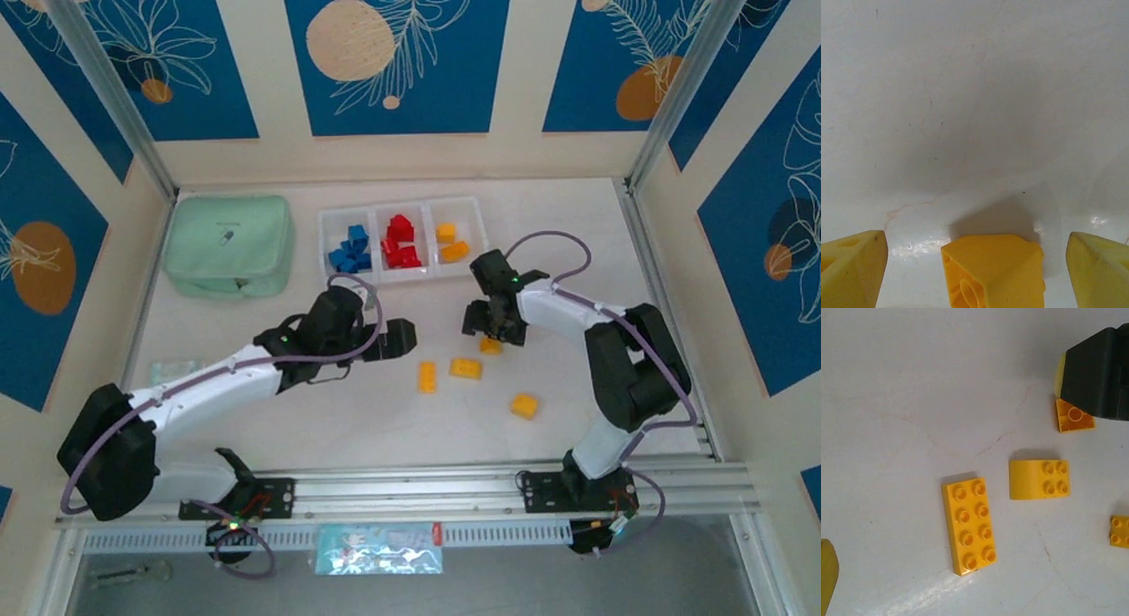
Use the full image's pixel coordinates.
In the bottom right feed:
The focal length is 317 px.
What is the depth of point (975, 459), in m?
0.243
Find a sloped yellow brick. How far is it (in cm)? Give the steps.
Location: (1040, 477)
Opposite edges: (1040, 459), (1040, 499)
Size in the image = 499 - 459 = 40 px
Real size ≈ 3.1 cm
Depth = focal length × real size / size in the image = 317 × 3.1 / 40 = 24.6 cm
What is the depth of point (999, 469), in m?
0.256
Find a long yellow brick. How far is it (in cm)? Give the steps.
Location: (970, 526)
Opposite edges: (962, 481), (976, 569)
Size in the image = √((976 - 962)² + (569 - 481)²) = 89 px
Real size ≈ 6.2 cm
Depth = focal length × real size / size in the image = 317 × 6.2 / 89 = 22.1 cm
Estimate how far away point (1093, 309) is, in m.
0.359
